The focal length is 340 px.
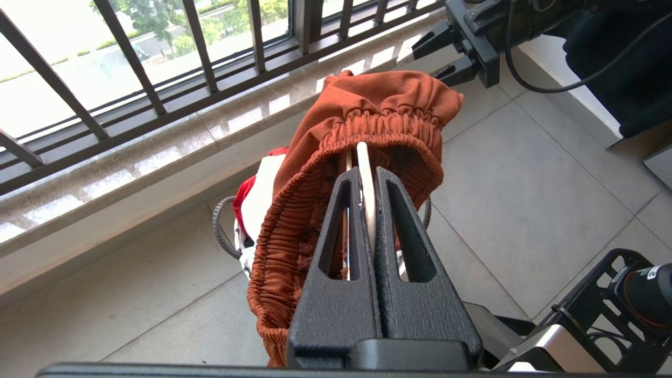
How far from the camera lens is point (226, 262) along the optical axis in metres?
0.97

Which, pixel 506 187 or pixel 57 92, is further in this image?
pixel 506 187

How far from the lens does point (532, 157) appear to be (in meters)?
1.23

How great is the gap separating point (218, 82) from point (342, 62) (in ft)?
1.18

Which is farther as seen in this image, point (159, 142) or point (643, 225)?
point (643, 225)

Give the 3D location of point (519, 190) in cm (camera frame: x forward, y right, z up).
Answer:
(116.2, 63.3, 1.7)

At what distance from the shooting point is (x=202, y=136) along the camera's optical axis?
0.84m

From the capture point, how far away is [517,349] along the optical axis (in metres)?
0.53

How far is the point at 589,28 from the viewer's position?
0.59 metres

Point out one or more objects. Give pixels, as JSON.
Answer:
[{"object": "waistband", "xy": [367, 111]}, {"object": "hanger", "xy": [365, 158]}]

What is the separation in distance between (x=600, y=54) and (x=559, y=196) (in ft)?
2.22

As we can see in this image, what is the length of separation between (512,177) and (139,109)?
45.42 inches

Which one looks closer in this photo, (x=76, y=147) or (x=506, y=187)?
(x=76, y=147)

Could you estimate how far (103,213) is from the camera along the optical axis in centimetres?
80.4

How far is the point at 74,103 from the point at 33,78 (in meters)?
0.07

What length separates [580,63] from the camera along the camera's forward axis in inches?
25.72

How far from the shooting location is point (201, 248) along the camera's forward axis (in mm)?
982

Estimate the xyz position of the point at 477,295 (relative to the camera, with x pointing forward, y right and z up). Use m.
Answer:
(0.989, 0.415, -0.292)
